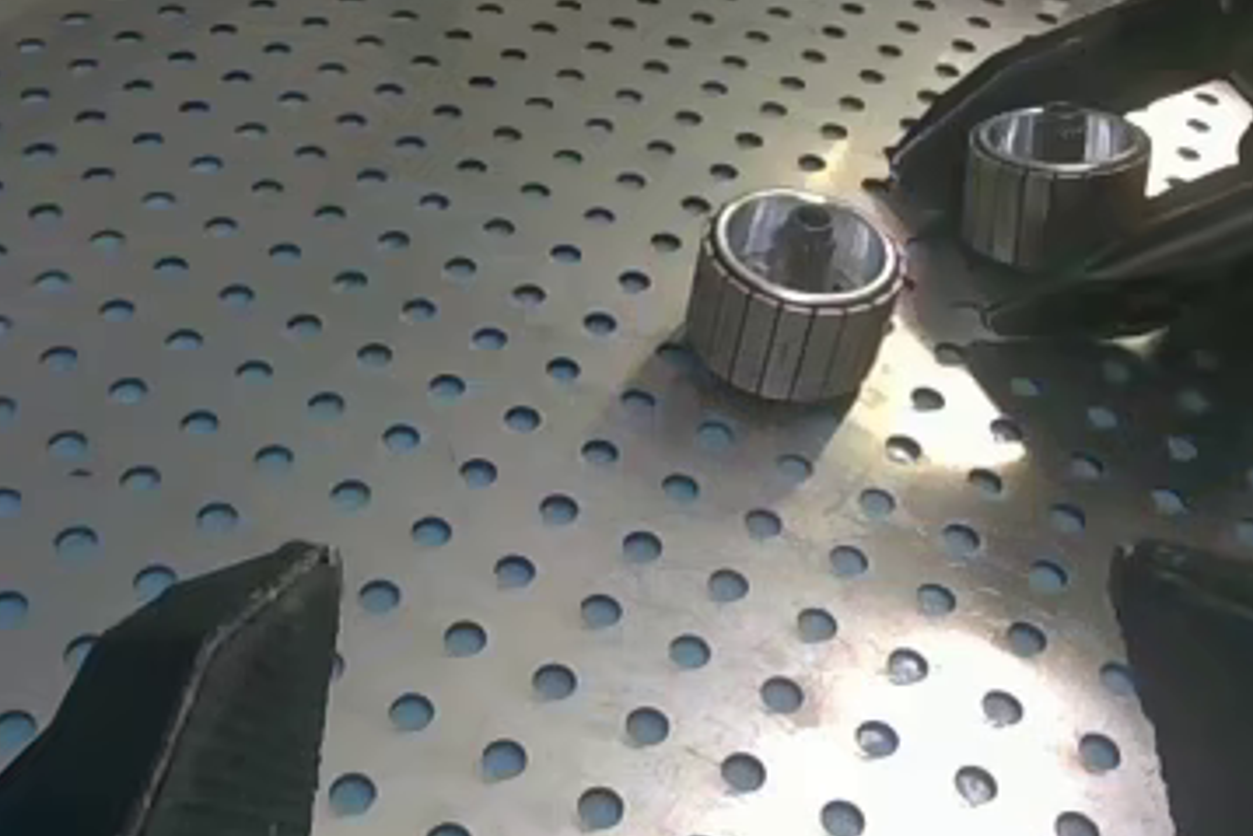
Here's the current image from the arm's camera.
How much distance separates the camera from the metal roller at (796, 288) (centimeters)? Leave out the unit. 24.1
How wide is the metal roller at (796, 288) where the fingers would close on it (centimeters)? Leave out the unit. 3.3
